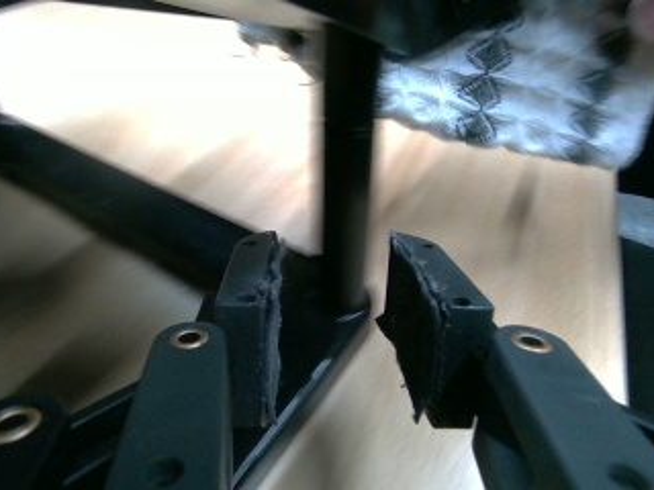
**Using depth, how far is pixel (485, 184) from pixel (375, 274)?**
About 8.5 cm.

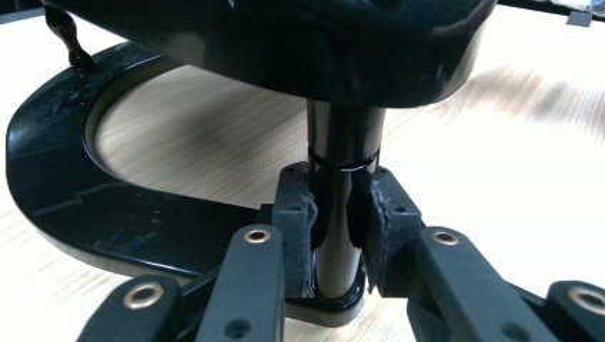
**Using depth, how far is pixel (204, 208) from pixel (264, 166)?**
About 5.8 cm.

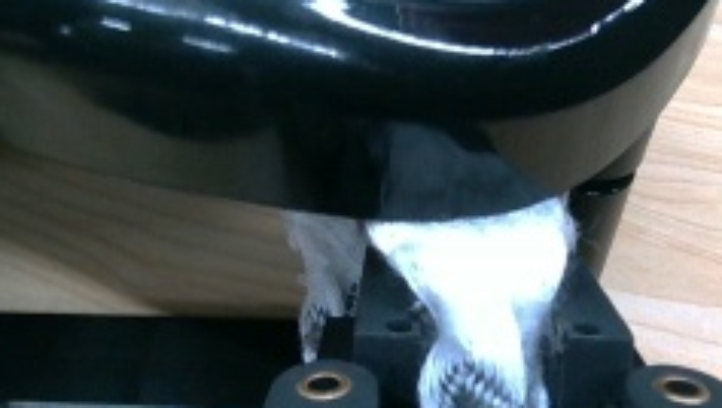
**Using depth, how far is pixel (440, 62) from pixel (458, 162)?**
About 1.3 cm.

